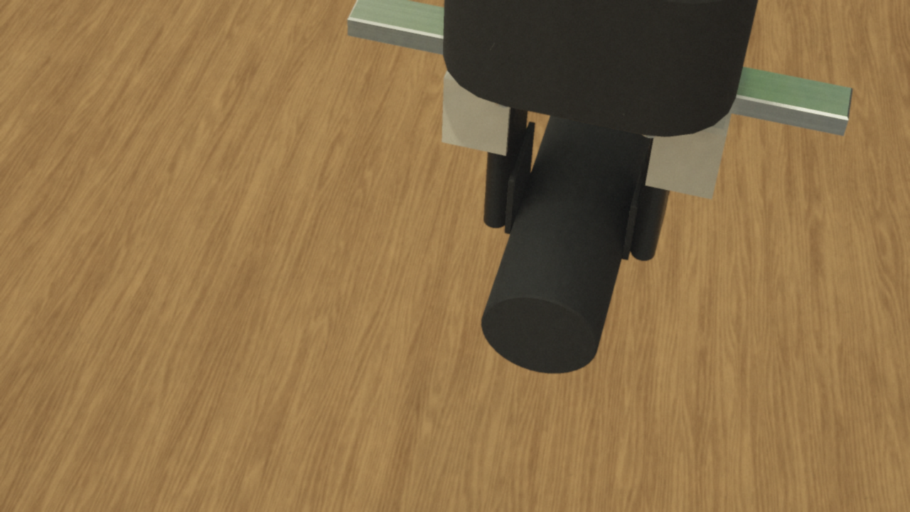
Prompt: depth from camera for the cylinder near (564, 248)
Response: Approximately 0.36 m.

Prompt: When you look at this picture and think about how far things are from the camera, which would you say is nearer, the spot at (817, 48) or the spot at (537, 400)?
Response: The spot at (537, 400), by the look of it.

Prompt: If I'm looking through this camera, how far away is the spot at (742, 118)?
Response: The camera is 2.47 m from the spot at (742, 118).

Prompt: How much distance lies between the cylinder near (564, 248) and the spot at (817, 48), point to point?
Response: Close to 2.40 m.

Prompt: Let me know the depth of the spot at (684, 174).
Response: Roughly 0.35 m.

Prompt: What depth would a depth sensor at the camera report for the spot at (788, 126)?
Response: I'd estimate 2.45 m.

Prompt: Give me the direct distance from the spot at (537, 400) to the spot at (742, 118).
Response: roughly 0.78 m

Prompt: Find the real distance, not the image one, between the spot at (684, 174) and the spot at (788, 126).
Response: Looks like 2.16 m.

